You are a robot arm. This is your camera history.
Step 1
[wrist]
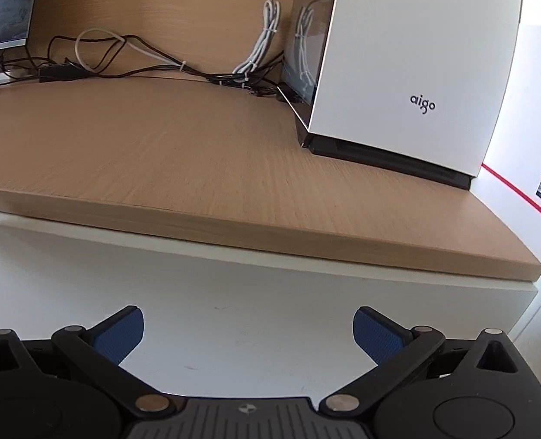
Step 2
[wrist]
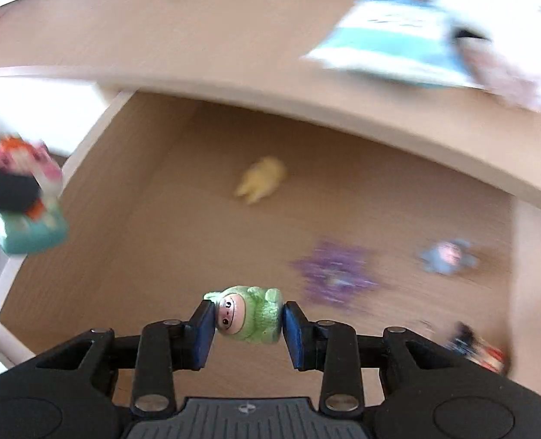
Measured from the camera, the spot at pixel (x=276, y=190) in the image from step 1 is 20.7 cm away.
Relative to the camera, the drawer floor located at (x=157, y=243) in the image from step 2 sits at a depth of 28.3 cm.
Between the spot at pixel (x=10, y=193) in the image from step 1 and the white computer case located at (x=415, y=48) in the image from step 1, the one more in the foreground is the spot at pixel (x=10, y=193) in the image from step 1.
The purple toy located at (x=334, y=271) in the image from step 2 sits 26.7 cm from the camera.
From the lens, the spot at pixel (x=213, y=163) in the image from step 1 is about 22.7 cm away.
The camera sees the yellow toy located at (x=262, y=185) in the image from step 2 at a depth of 29.7 cm.
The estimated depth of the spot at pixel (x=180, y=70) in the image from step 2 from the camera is 22.8 cm.
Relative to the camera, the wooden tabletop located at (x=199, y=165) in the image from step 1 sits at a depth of 21.9 cm.
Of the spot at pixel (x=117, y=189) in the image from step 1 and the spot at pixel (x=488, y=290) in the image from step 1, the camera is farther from the spot at pixel (x=488, y=290) in the image from step 1.
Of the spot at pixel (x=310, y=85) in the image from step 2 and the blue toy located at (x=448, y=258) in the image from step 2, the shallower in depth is the spot at pixel (x=310, y=85) in the image from step 2.
